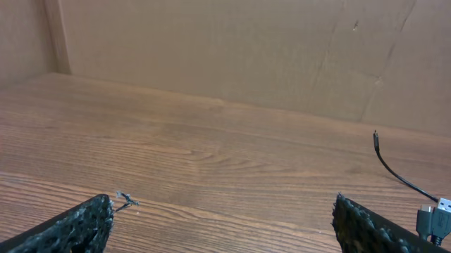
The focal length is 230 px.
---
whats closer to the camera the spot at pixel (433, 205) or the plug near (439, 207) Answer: the plug near (439, 207)
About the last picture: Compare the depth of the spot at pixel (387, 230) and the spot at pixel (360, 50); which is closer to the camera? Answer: the spot at pixel (387, 230)
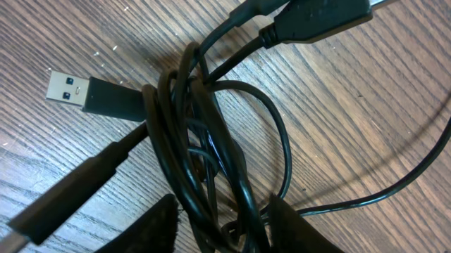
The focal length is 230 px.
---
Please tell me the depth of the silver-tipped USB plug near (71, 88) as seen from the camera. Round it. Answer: 9 cm
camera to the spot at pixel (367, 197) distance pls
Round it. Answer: 15 cm
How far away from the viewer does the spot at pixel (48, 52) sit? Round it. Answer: 13 cm
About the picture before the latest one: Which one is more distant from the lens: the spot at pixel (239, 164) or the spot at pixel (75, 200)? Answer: the spot at pixel (239, 164)
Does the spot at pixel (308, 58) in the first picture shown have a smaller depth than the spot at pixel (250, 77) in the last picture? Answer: no
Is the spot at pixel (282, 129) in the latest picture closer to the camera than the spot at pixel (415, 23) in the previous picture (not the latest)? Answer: yes
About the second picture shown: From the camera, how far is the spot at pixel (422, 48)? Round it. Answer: 17 cm
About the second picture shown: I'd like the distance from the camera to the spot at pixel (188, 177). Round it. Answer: 7 cm
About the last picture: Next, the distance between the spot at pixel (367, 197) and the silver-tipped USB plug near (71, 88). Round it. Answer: 18 cm
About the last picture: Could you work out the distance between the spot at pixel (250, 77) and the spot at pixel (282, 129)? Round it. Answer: 4 cm
